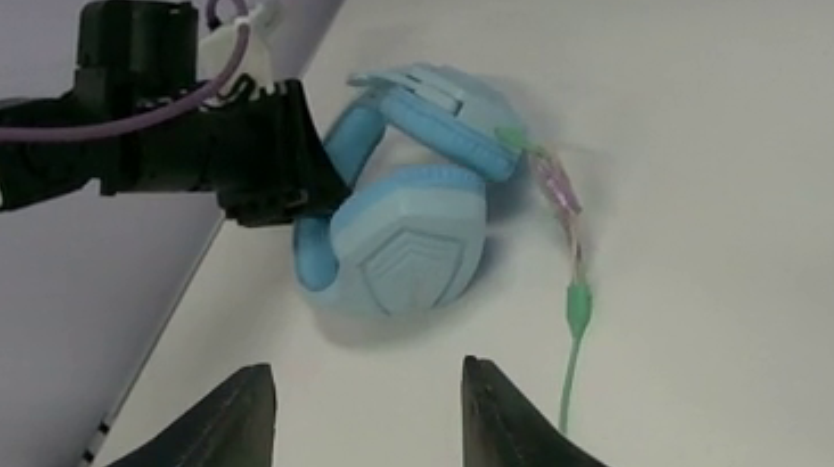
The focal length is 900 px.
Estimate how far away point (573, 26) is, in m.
0.650
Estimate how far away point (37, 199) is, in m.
0.504
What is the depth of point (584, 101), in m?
0.603
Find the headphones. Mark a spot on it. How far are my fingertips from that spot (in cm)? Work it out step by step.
Where the fingertips would meet: at (367, 378), depth ≈ 14.9 cm
Headphones: at (402, 244), depth ≈ 55.5 cm
Forward = object depth − fingertip depth = 55.5 − 14.9 = 40.6 cm
Right of the fingertips ≈ 0.7 cm
Down from the fingertips ≈ -3.0 cm
Total distance = √(forward² + right² + down²) = √(40.6² + 0.7² + (-3.0)²) = 40.7 cm
